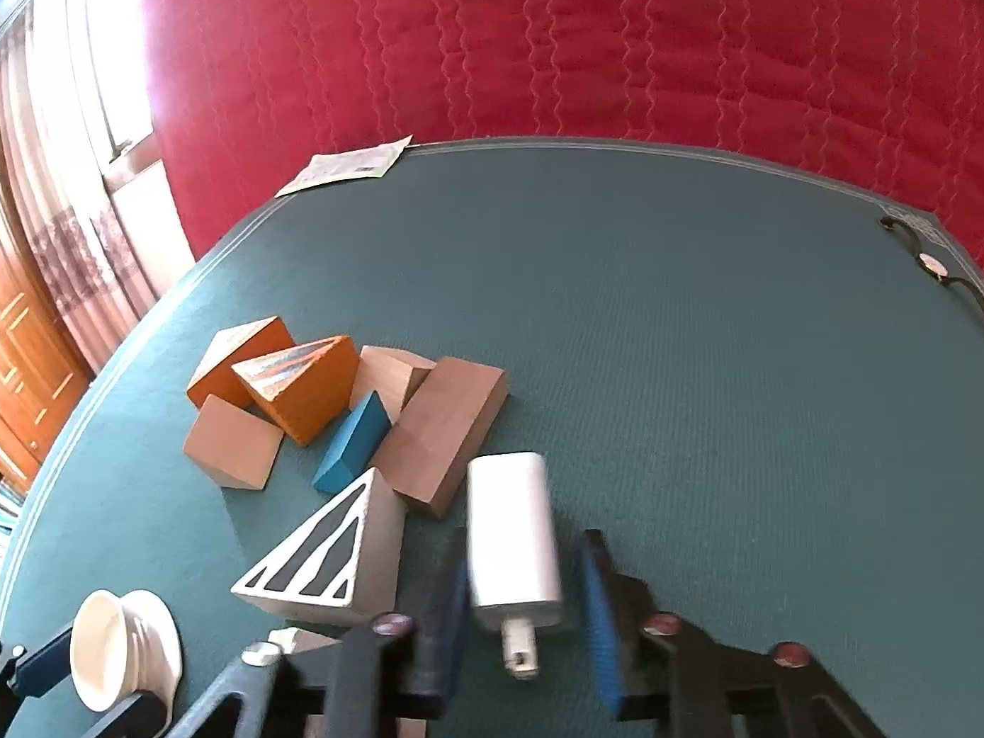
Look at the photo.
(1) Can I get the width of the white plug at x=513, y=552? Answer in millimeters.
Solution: 21
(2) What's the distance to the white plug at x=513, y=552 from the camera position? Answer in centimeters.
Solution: 10.2
